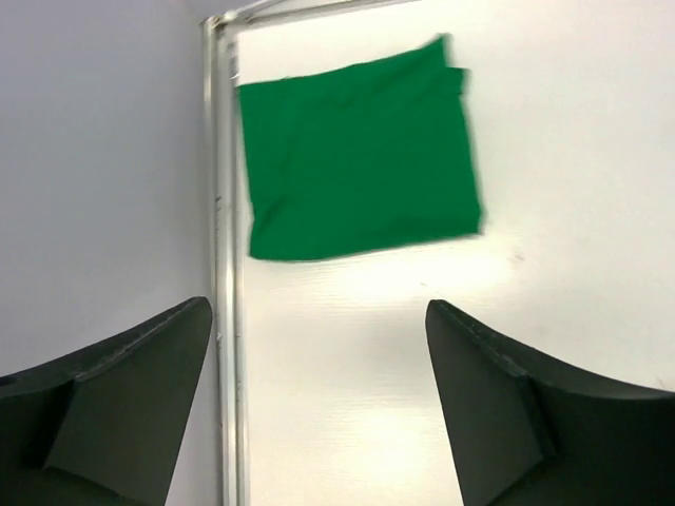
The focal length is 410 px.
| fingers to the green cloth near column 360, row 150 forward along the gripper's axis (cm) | 27.5 |
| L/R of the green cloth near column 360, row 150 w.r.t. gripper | right |
